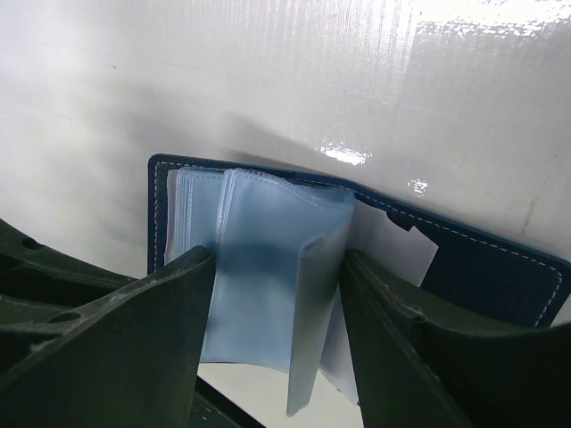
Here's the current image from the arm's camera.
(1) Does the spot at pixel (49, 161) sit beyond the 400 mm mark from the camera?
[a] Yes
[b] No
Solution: b
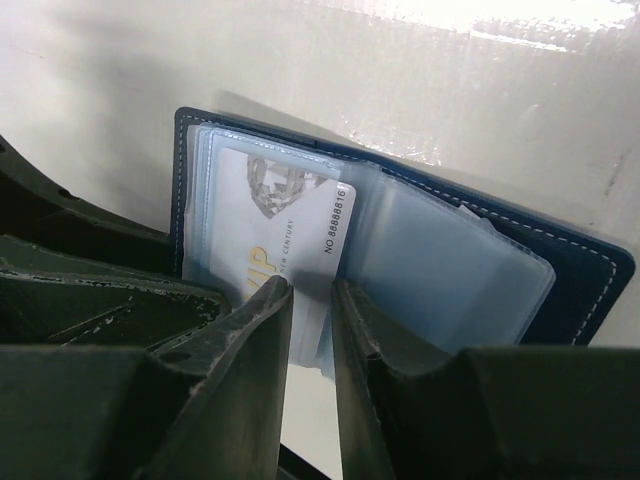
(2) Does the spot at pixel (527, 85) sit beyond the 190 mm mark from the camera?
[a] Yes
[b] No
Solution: b
